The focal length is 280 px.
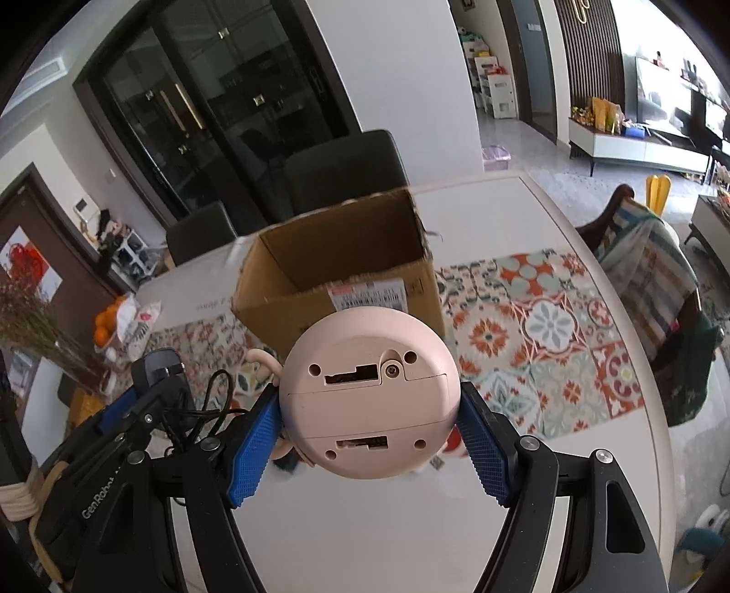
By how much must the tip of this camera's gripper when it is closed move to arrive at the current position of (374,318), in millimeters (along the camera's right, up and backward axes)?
(1, 35, 32)

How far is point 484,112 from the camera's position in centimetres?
285.9

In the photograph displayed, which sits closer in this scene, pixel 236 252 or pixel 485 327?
pixel 485 327

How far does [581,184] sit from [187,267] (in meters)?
2.46

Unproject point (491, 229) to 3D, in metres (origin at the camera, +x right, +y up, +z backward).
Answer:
(0.221, 0.155, -0.462)

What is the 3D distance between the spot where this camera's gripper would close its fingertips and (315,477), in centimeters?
25.3

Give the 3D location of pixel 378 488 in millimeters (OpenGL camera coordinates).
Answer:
(10, -200, -278)

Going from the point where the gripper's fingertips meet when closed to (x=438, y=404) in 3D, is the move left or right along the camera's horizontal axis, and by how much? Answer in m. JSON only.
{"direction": "right", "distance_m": 0.023}

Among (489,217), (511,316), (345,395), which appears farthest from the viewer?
(489,217)

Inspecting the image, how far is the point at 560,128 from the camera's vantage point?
170.7 cm

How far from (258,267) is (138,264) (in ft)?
6.85

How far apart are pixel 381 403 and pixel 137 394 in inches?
7.08

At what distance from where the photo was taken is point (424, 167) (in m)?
1.36

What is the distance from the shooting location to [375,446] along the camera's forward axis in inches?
3.71

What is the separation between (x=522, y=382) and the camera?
0.973ft

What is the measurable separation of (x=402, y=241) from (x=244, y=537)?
48.9 centimetres

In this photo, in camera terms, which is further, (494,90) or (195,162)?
(494,90)

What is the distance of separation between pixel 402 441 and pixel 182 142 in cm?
203.7

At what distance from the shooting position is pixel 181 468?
6.1 centimetres

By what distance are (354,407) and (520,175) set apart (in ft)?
2.23

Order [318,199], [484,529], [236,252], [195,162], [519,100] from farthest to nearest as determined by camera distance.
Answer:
[519,100]
[195,162]
[318,199]
[236,252]
[484,529]

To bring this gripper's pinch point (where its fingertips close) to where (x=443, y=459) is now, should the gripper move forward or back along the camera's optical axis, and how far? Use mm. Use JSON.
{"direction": "forward", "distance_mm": 148}

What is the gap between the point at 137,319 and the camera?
61.7 cm

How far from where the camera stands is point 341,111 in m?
1.11

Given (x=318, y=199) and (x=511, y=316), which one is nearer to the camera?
(x=511, y=316)

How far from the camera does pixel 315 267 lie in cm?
44.7

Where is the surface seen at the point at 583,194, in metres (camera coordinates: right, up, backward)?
(1.524, 0.855, -1.431)
